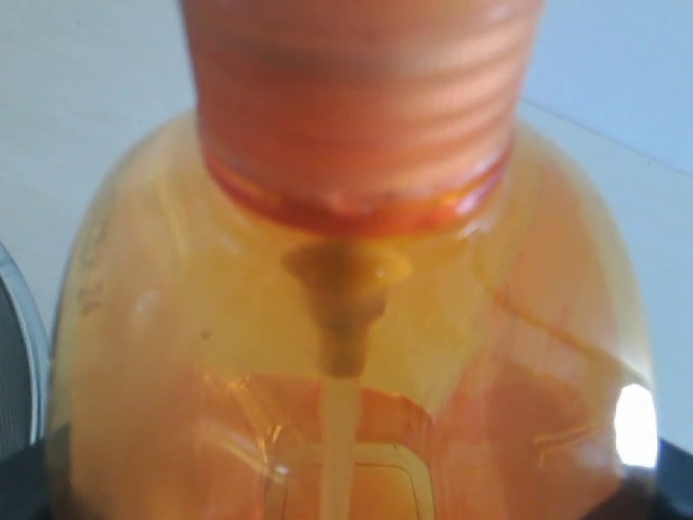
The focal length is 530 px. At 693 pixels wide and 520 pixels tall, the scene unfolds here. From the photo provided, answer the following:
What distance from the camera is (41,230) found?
27.4cm

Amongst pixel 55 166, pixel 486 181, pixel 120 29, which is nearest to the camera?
pixel 55 166

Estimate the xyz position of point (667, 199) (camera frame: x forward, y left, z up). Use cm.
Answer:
(55.6, -33.3, 3.9)

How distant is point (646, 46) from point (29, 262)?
49.7 centimetres

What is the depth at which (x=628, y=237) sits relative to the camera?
19.16 inches

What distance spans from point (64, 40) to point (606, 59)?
0.440m

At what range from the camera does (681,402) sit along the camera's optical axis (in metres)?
0.393

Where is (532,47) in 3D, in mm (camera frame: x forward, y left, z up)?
(488, -170, 172)

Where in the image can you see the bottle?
[348,325]

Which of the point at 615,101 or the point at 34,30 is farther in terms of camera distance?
the point at 615,101

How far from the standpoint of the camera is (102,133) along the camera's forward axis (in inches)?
12.75

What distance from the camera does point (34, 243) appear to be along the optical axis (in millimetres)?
269

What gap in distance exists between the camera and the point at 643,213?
521mm

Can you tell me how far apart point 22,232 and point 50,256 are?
18 mm

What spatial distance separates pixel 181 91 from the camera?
1.225 ft

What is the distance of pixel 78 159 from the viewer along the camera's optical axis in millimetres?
306

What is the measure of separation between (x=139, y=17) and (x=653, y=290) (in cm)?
46.5

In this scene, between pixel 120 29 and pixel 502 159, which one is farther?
pixel 502 159
